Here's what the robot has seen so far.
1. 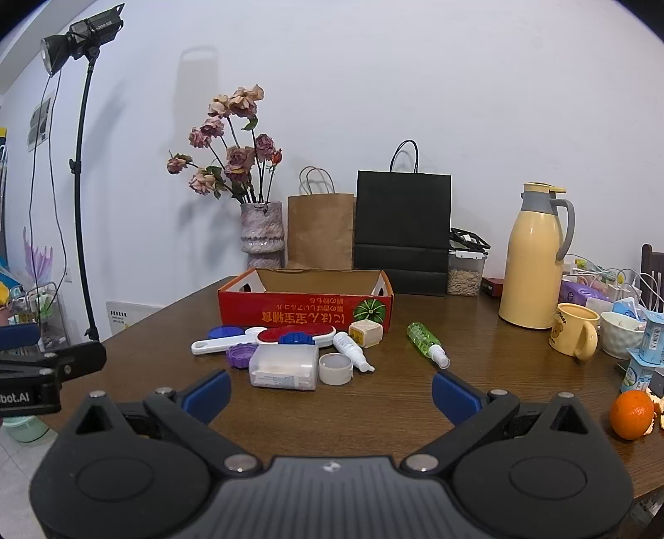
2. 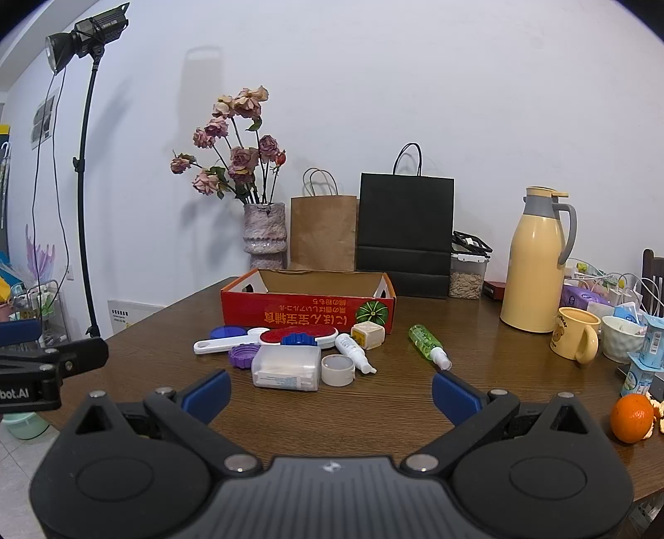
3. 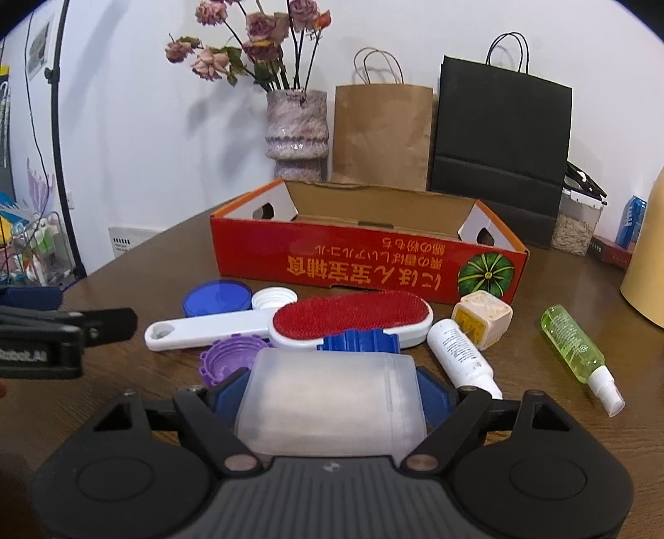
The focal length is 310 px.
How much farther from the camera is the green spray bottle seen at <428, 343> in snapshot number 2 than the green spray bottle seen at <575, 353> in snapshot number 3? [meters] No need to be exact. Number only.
0.26

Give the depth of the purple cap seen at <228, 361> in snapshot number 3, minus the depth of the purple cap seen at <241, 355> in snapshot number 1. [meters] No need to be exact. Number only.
-0.23

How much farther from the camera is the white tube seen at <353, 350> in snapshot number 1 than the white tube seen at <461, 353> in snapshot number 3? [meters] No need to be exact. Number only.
0.24

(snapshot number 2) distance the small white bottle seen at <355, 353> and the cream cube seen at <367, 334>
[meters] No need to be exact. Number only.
0.06

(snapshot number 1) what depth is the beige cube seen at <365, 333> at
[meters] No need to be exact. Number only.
0.49

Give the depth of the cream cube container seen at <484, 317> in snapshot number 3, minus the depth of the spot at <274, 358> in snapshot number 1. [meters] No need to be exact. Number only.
-0.15

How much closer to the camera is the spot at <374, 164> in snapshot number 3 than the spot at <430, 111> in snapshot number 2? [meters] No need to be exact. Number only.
0.21

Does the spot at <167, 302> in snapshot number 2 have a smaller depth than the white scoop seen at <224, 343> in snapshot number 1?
No.

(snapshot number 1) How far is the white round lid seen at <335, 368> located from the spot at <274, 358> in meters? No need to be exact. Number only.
0.08

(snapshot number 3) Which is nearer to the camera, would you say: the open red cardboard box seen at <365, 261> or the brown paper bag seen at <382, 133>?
open red cardboard box

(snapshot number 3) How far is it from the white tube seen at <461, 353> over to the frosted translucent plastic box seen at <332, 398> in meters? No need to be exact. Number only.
0.13

